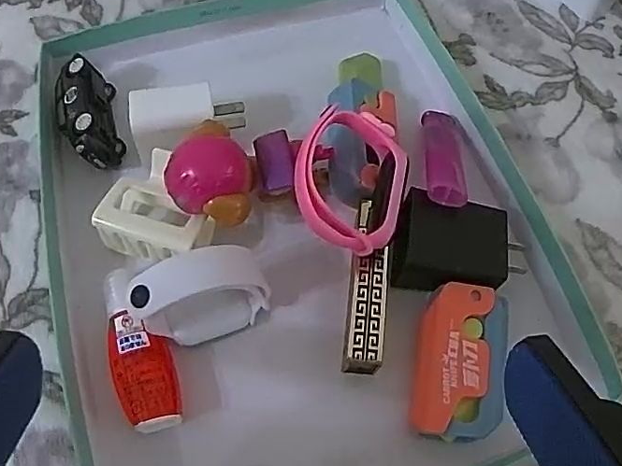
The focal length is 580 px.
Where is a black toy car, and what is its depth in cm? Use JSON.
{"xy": [88, 115], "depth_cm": 28.9}
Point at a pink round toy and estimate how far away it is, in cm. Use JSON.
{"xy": [208, 176], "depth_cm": 24.9}
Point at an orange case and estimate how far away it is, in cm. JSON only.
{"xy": [455, 358], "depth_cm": 22.7}
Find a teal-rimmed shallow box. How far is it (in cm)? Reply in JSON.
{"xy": [474, 120], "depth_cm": 30.3}
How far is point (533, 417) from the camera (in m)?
0.092
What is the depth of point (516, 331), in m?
0.254
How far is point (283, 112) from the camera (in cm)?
33.1
